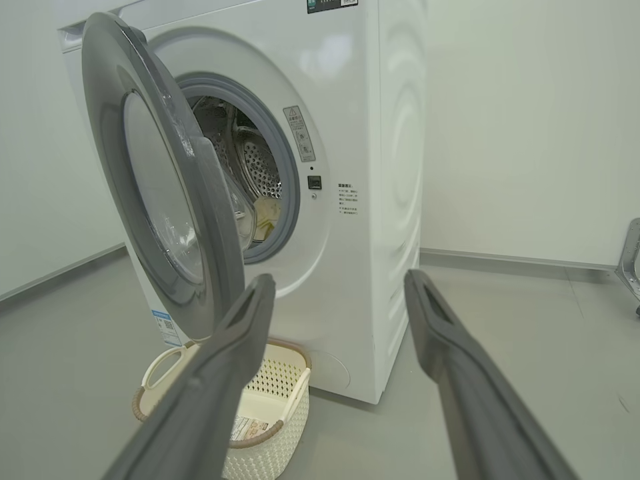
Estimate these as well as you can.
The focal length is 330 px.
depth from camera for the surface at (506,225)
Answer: roughly 0.988 m
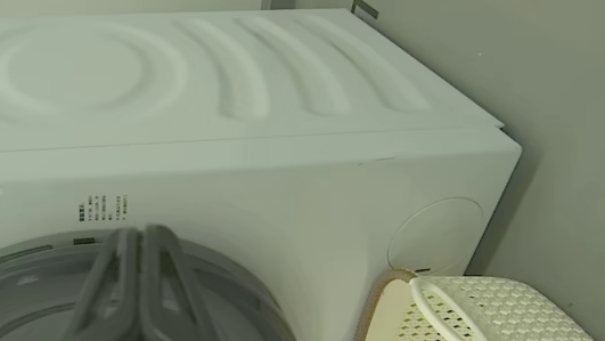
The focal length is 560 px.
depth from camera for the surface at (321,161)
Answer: roughly 0.533 m
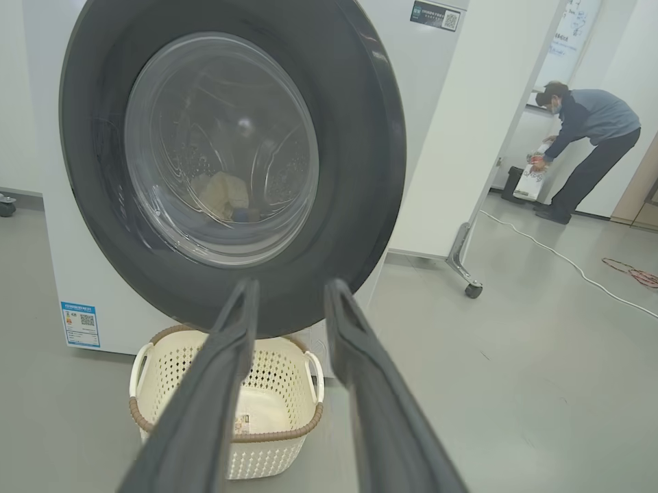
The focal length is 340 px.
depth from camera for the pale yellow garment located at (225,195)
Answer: roughly 0.530 m
